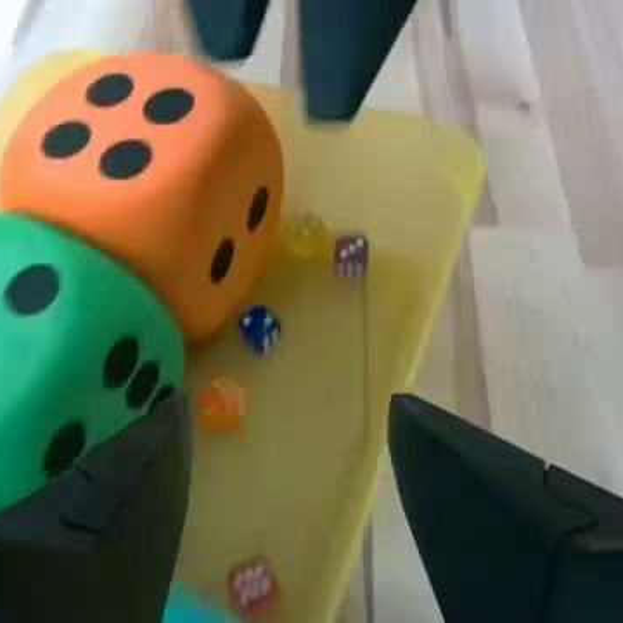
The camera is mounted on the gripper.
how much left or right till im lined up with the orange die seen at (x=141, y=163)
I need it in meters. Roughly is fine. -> left 0.04
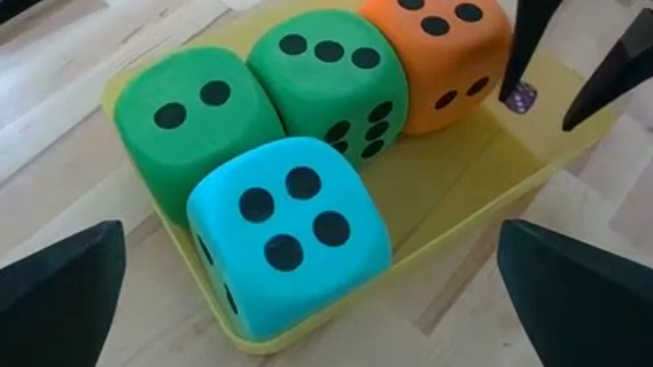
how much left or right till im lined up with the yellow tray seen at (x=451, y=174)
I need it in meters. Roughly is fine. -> right 0.11
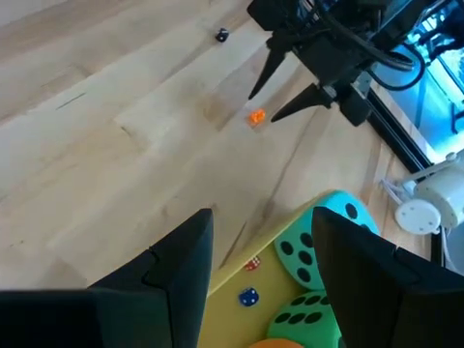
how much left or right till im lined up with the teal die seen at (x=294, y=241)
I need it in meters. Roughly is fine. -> right 0.05
